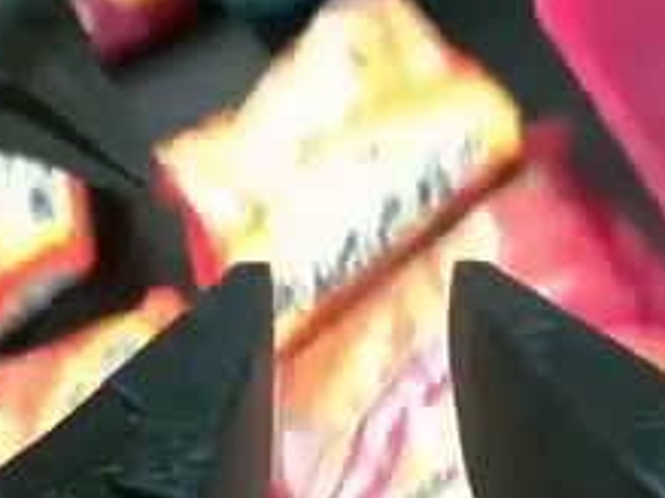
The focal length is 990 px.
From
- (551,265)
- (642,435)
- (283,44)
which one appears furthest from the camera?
(283,44)

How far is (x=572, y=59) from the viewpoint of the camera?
10.80 inches

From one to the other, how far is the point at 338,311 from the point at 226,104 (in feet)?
0.494

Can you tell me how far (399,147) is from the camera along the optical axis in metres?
0.328

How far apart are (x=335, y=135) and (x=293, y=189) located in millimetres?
24

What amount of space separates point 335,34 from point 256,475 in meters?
0.301

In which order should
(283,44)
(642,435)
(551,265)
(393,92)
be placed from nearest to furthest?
(642,435) < (551,265) < (393,92) < (283,44)

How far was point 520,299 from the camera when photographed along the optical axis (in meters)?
0.097

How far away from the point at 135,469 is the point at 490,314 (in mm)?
40

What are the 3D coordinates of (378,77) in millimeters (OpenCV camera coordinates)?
(16, -61, 350)

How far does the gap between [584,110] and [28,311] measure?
0.780 ft

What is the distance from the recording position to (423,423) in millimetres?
275

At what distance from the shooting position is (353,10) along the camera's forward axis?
376 millimetres

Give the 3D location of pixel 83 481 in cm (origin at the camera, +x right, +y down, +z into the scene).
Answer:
(-1.6, 1.4, 6.4)

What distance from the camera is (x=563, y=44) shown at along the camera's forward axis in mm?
276

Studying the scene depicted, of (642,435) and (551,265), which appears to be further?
(551,265)

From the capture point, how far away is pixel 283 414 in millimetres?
304

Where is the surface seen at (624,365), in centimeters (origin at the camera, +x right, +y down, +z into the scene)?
(2.3, 0.9, 8.2)

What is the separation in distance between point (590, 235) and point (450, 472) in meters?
0.077

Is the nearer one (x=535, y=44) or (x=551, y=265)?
(x=551, y=265)

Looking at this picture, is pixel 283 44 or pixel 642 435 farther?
pixel 283 44

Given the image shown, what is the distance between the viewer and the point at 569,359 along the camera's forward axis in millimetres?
84

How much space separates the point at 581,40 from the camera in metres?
0.280
